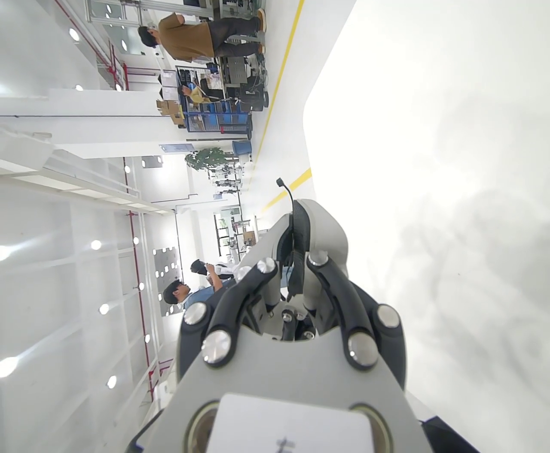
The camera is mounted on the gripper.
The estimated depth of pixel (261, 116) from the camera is 4.0 m.
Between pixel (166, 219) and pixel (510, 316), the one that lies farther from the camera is pixel (166, 219).
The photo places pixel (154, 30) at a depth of 2.6 m.
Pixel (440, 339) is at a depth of 0.2 m.
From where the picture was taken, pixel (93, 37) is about 4.5 m away.
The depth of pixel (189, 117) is 4.3 m.
